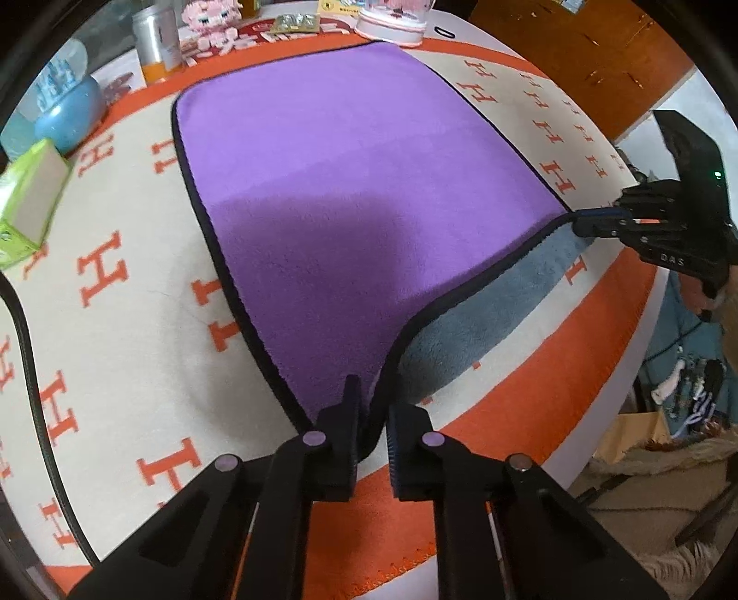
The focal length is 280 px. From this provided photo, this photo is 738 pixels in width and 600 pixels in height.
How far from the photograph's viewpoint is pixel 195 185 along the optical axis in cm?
15.2

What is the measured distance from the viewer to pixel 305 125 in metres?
0.18

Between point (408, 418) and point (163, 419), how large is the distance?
13.3cm

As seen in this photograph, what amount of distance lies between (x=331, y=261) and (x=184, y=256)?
0.09 meters

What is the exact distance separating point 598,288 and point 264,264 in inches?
11.67

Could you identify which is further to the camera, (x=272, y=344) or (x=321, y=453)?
(x=272, y=344)

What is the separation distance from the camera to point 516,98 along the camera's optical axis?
0.954 feet

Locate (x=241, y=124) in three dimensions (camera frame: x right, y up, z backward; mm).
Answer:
(-100, 148, -171)

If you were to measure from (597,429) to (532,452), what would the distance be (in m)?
0.09

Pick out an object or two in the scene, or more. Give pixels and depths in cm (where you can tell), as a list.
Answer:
- purple towel (360,184): 17.6 cm
- tablecloth (115,276)

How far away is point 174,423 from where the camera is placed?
4.75 inches

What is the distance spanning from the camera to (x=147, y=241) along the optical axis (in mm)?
140

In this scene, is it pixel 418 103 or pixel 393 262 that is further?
pixel 418 103

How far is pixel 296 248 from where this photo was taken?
15.6cm

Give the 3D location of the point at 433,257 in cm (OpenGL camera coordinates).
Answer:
(4.2, 3.5, -17.3)

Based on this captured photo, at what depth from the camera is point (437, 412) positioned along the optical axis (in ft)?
0.50

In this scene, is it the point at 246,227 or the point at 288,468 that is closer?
the point at 288,468

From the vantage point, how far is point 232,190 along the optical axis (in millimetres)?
156
